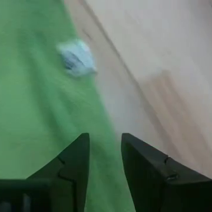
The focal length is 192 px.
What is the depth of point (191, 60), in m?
0.135
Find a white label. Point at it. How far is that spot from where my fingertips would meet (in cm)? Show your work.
Where the fingertips would meet: at (105, 140), depth ≈ 10.9 cm
White label: at (76, 57), depth ≈ 13.1 cm
Ahead = object depth - fingertip depth = 13.1 - 10.9 = 2.2 cm
Right of the fingertips ≈ -1.8 cm
Down from the fingertips ≈ -5.3 cm
Distance = √(ahead² + right² + down²) = √(2.2² + (-1.8)² + (-5.3)²) = 6.0 cm
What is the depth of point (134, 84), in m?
0.131
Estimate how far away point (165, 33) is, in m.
0.139
